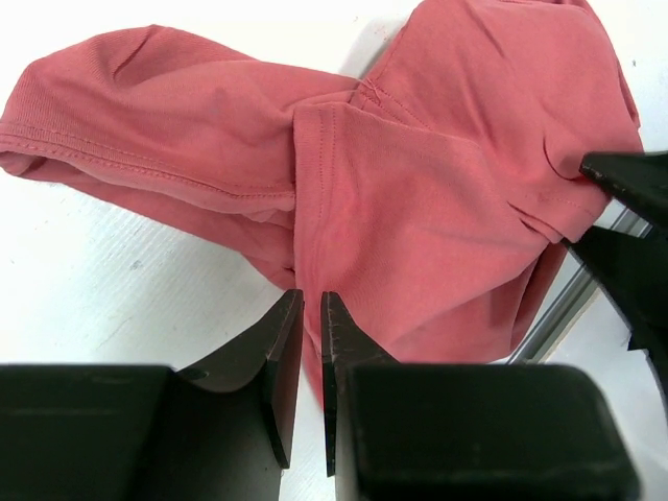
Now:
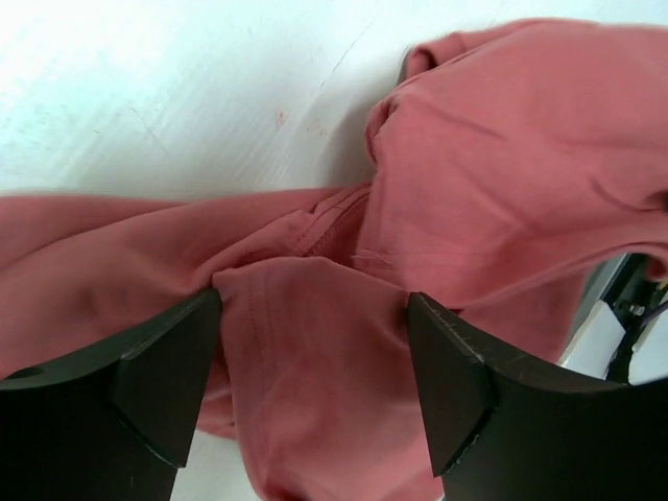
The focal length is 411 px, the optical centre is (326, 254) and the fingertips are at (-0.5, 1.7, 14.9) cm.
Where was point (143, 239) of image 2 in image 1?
[256, 79]
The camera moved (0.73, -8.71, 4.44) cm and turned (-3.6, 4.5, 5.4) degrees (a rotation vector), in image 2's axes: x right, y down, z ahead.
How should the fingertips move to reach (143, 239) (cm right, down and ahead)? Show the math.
In image 1: (256, 79)
Lens distortion: small
With the camera's turn undone = (256, 79) rotated by (3.6, -4.5, -5.4) degrees = (201, 53)
Parallax in y = 53 - 239 = -186 px
Pixels from centre = 53 - 254 = -201 px
Depth = (focal length * move down - pixels from centre * move ahead) / parallax = (411 * (-8.71) - (-201) * 4.44) / (-186) = (-3579.81 - (-892.44)) / (-186) = -2687.37 / (-186) = 14.4 cm
Right of the camera = (x - centre x) * depth / focal length = (143 - 326) * 14.4 / 411 = -6.4 cm
Down from the camera = (y - centre y) * depth / focal length = (239 - 254) * 14.4 / 411 = -0.5 cm
From the fingertips = (right, down, depth) - fingertips = (-6.4, -0.5, 14.4) - (-0.5, 1.7, 14.9) = (-5.9, -2.2, -0.5) cm
Between the fingers? no
